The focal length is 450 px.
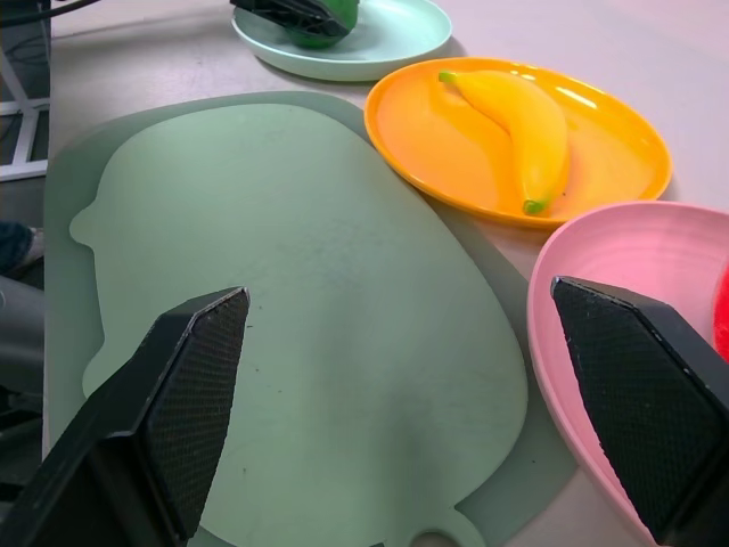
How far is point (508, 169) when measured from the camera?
28.6 cm

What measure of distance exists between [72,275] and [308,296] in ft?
0.38

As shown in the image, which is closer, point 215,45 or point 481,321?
point 481,321

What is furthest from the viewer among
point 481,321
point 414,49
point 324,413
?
point 414,49

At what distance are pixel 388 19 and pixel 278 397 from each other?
40.2 centimetres

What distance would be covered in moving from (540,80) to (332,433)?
1.014ft

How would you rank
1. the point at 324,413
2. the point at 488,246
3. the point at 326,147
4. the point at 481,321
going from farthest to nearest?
the point at 326,147 > the point at 488,246 > the point at 481,321 > the point at 324,413

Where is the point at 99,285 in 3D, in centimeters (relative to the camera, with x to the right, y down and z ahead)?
(-12.3, 0.6, 21.1)

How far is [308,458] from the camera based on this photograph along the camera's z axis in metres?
0.16

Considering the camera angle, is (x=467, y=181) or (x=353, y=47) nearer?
(x=467, y=181)

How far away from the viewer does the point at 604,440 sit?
0.08m

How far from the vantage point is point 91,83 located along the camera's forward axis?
13.81 inches

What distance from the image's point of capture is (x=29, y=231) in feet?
3.50

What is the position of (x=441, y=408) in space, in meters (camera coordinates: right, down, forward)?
(0.032, 0.054, 0.178)

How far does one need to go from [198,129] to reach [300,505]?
0.821 feet

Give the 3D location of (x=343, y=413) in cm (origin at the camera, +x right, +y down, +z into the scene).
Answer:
(-0.6, 5.5, 17.5)

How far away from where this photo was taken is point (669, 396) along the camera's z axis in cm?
6.5

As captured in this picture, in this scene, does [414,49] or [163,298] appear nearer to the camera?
[163,298]

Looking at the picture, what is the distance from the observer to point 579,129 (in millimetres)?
316

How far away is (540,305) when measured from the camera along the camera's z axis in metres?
0.19

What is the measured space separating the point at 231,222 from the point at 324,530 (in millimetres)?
159

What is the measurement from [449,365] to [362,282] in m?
0.06

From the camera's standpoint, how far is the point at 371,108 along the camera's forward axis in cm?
30.6
